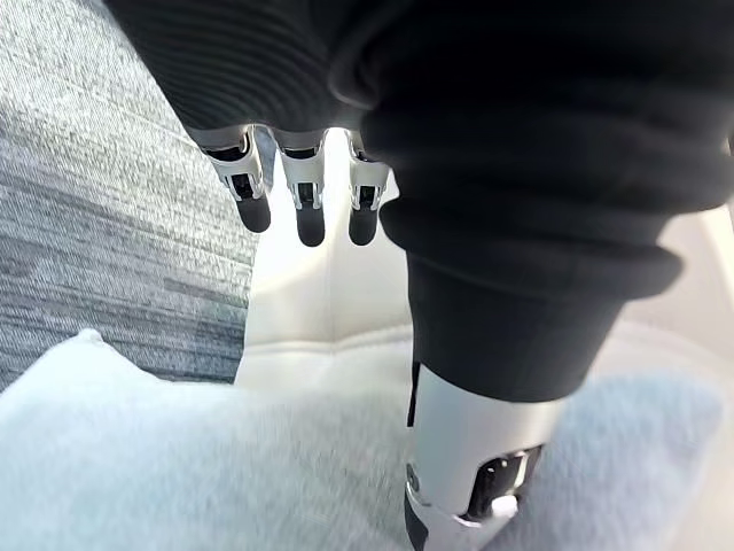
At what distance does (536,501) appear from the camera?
0.330 ft

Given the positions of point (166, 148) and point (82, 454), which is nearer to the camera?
point (82, 454)

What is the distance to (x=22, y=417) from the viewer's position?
134 millimetres

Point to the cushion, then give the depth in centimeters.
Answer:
(150, 460), 10.3 centimeters

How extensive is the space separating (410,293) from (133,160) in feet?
1.435

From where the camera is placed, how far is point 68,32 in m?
0.355

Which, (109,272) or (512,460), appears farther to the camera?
(109,272)

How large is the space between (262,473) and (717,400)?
0.441 feet

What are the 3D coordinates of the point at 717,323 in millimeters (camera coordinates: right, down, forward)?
(111, 12, 113)

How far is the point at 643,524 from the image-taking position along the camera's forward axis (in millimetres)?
93

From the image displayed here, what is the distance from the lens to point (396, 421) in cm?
11.3

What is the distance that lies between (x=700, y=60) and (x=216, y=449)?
0.130 meters

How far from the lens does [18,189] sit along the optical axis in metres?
0.318

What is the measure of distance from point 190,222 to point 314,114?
39.0 cm

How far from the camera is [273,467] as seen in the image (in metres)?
0.097

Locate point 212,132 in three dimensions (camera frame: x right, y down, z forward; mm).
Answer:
(-47, -45, 101)

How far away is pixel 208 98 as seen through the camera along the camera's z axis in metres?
0.083

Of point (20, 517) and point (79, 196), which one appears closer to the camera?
point (20, 517)
